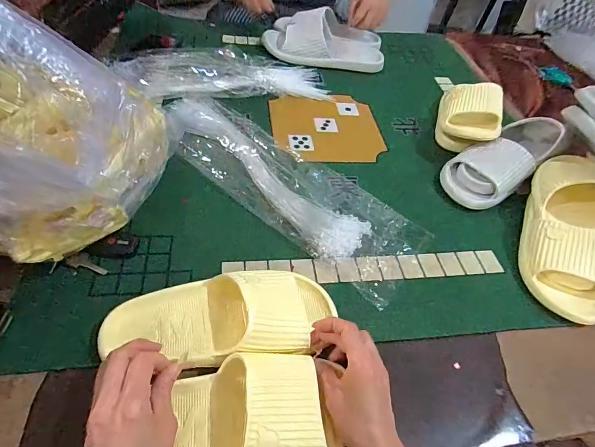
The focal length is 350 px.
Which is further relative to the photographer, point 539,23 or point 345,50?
point 539,23

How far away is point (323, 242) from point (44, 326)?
333 millimetres

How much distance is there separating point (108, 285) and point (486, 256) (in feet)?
1.683

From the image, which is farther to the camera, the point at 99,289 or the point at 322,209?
the point at 322,209

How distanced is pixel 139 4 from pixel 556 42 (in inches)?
53.15

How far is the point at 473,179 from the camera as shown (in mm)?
573

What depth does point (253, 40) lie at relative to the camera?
0.865 m

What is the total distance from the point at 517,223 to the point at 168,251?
1.745ft

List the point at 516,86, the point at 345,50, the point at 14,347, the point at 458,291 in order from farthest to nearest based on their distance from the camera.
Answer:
1. the point at 516,86
2. the point at 345,50
3. the point at 458,291
4. the point at 14,347

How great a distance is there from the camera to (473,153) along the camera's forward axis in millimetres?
600

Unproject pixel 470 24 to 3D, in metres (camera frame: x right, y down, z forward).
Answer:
(1.166, -1.343, 2.360)

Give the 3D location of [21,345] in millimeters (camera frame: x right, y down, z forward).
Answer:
(-287, 127, 363)

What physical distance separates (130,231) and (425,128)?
58.3 centimetres

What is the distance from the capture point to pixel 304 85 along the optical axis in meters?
0.753

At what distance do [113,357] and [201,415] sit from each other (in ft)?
0.328

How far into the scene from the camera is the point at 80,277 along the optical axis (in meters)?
0.417

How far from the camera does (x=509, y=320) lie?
438mm

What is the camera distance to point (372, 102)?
0.763m

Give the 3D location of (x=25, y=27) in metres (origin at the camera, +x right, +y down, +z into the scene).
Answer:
(-0.252, -0.182, 0.324)

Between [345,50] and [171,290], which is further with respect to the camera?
[345,50]

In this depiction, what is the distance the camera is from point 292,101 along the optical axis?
28.43 inches

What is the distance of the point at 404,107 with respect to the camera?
2.500ft

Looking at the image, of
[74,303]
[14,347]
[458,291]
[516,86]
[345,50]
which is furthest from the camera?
[516,86]
